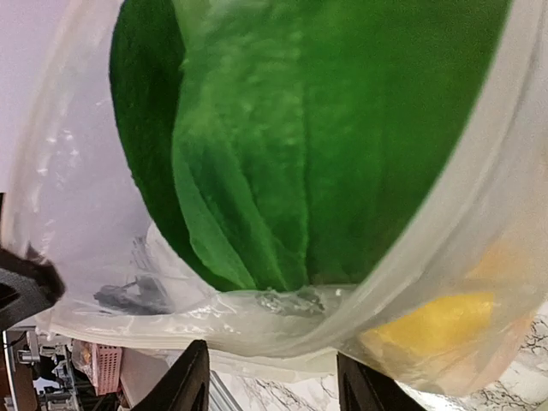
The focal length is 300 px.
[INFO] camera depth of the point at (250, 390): 35.6cm
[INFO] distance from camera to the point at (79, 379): 291.9cm
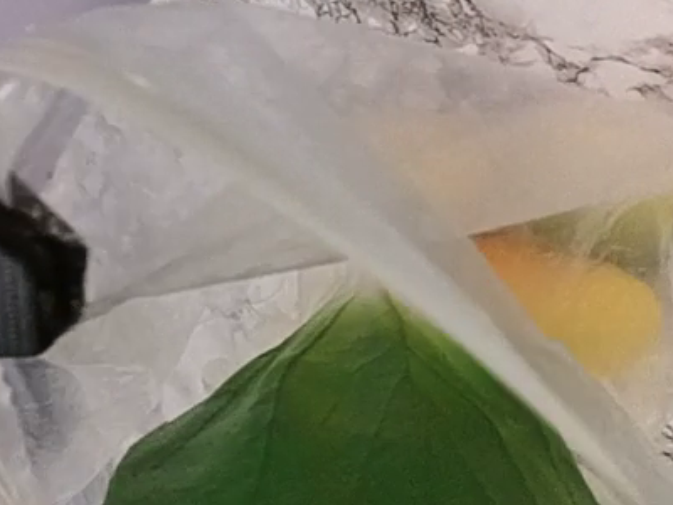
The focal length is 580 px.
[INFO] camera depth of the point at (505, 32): 29.2cm
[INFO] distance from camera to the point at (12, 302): 6.1cm
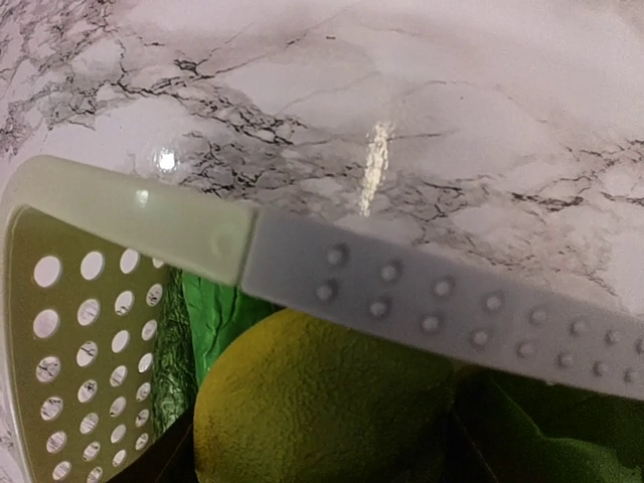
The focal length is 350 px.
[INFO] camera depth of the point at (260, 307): 9.6cm
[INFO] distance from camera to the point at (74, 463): 8.3cm
